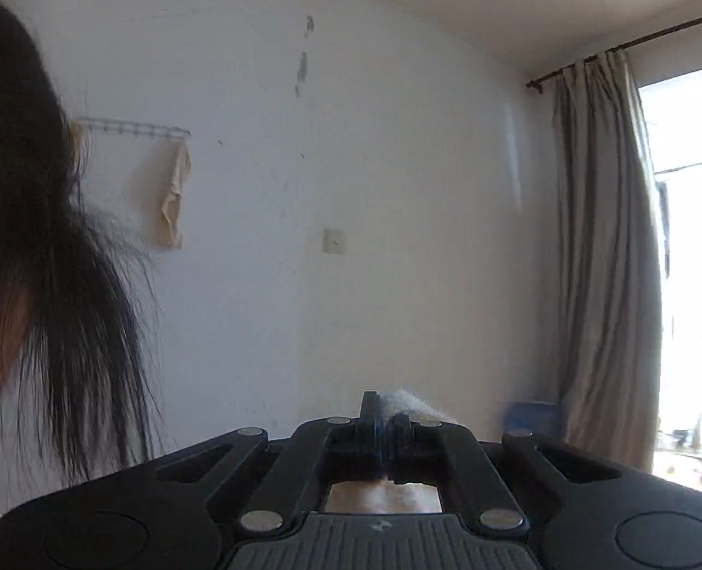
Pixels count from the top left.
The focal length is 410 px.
> depth from camera for pixel (90, 541)
Give it in cm. Digits only.
4
> depth from camera for pixel (133, 121)
Give it in cm. Digits only.
123
> depth from camera for pixel (561, 49)
Give it in cm. Digits only.
181
> depth from camera for pixel (475, 165)
Give it in cm. Digits only.
184
> depth from camera for pixel (174, 393)
Give it in cm. Digits only.
122
> depth from camera for pixel (350, 222)
Give it in cm. Digits only.
154
